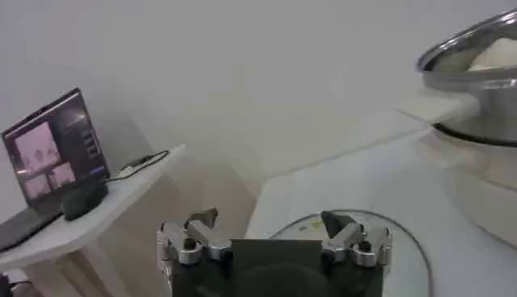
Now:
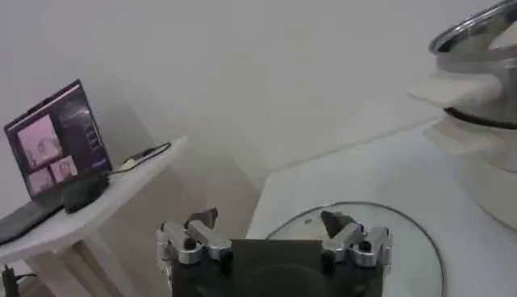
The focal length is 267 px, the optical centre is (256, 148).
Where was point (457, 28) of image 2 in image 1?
[442, 46]
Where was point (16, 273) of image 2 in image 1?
[10, 281]
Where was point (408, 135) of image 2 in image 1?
[400, 143]
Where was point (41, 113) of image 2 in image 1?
[40, 120]
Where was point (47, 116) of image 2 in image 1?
[45, 123]
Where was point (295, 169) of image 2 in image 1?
[291, 176]
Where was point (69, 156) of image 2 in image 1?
[67, 163]
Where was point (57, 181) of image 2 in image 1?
[55, 187]
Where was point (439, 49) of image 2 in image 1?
[425, 66]
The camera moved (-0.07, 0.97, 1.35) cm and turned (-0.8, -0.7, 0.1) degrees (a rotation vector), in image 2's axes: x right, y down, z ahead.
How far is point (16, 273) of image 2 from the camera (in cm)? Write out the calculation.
In image 1: (10, 281)
Lens distortion: small
Without the rotation = (10, 281) rotated by (0.8, 0.7, -0.1) degrees = (18, 275)
Parallax in x = 18 - 16 = 2 px, too small to triangulate
Depth ~ 92.3 cm
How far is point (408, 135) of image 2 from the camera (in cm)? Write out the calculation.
In image 1: (400, 143)
Lens distortion: small
Without the rotation = (400, 143) rotated by (0.8, 0.7, -0.1) degrees = (404, 139)
Parallax in x = 404 - 408 = -4 px, too small to triangulate
Depth ~ 60.4 cm
